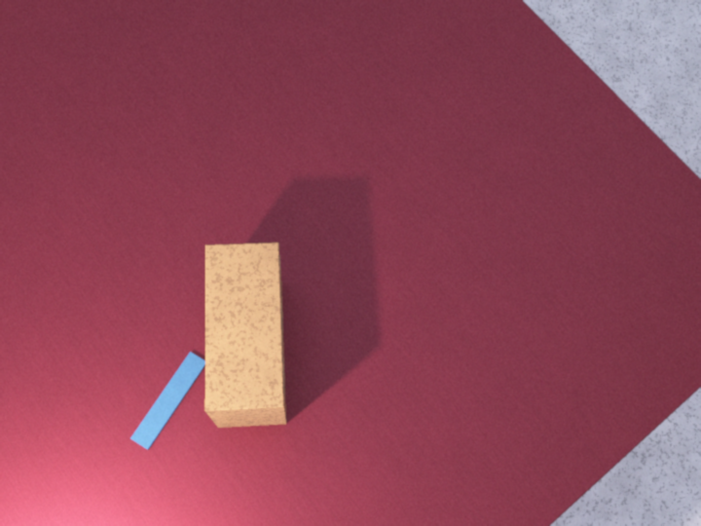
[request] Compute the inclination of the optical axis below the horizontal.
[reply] 70°
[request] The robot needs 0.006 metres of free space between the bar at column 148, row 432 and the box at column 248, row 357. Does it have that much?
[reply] yes
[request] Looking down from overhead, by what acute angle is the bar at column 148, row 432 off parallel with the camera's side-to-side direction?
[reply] 59°
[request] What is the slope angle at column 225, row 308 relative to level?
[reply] 0°
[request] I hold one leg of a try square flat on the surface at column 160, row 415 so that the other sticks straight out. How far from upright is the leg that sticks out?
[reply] 0°
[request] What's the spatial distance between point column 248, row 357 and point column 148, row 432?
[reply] 0.170 metres
